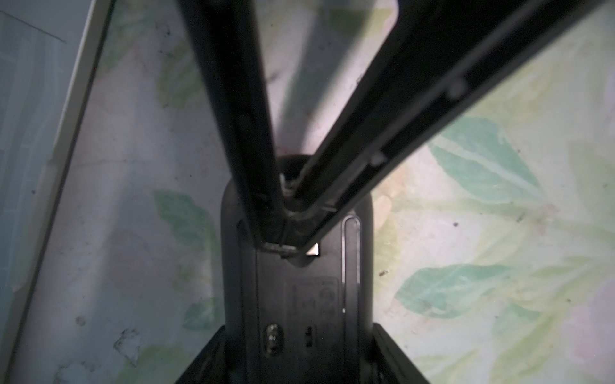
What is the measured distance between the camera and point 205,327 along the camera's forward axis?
3.83 inches

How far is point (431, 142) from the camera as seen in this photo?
8.9cm

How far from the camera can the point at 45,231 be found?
0.300 feet

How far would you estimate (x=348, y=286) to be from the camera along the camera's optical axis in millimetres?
72

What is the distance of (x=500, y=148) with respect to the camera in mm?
89

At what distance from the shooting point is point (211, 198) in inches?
3.61

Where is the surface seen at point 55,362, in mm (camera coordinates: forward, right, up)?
(100, -115, -68)

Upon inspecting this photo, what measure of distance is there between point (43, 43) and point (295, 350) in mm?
138

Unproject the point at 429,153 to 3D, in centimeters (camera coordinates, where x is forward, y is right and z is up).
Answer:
(8.9, 5.3, 2.0)

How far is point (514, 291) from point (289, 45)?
0.136 metres

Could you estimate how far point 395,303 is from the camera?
9.5 centimetres

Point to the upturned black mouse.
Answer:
[299, 292]

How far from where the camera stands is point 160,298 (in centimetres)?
9.7

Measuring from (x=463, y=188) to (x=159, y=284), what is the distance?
5.40 inches

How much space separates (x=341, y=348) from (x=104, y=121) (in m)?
0.123
